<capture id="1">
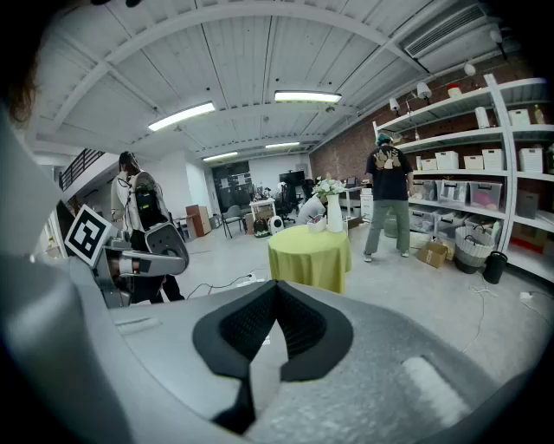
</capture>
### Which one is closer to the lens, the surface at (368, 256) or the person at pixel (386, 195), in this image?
The person at pixel (386, 195)

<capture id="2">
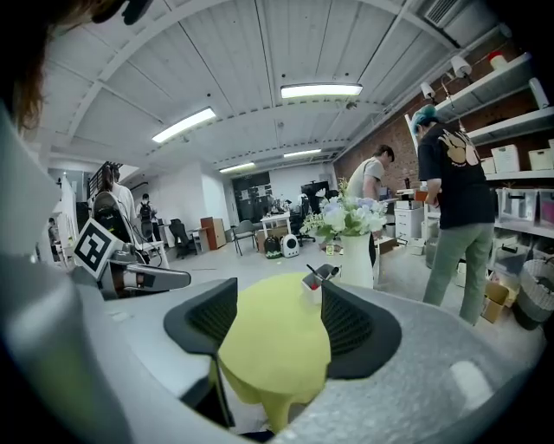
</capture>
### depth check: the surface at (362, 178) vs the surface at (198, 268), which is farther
The surface at (198, 268)

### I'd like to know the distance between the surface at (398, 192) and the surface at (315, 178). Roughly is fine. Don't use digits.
Three hundred twenty-two centimetres

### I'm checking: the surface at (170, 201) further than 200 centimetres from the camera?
Yes

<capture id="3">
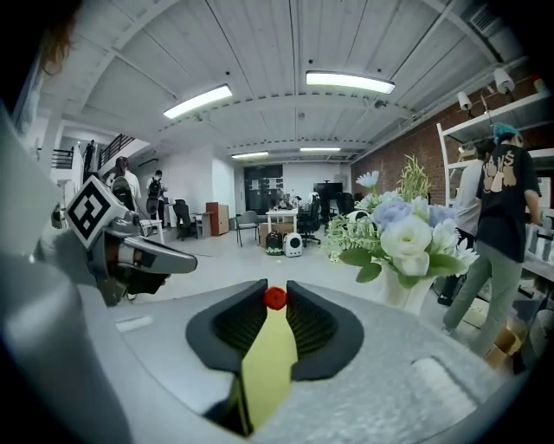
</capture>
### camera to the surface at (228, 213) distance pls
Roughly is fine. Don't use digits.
Four hundred eight centimetres

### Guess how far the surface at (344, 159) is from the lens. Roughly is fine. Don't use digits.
Four hundred thirty-seven centimetres

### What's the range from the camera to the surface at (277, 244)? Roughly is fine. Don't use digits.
Two hundred twenty-five centimetres

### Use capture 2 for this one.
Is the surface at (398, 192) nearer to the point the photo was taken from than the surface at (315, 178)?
Yes

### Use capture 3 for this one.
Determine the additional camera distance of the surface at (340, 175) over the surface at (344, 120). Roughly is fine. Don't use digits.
Two hundred nine centimetres

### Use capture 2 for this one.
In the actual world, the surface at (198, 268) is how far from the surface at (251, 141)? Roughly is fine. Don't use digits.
Three hundred thirty-eight centimetres

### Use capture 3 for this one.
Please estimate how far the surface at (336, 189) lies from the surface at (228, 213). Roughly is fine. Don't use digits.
Four hundred three centimetres

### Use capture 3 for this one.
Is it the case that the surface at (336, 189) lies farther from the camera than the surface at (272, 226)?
Yes

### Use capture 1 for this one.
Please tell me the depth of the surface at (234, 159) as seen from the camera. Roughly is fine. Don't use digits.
Four hundred sixty-two centimetres

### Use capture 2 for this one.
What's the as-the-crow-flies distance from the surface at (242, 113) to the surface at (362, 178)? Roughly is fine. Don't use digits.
Two hundred forty-four centimetres

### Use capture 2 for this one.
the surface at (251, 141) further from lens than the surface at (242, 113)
Yes

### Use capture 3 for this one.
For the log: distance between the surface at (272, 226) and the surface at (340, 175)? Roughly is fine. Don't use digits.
Three hundred sixty-eight centimetres

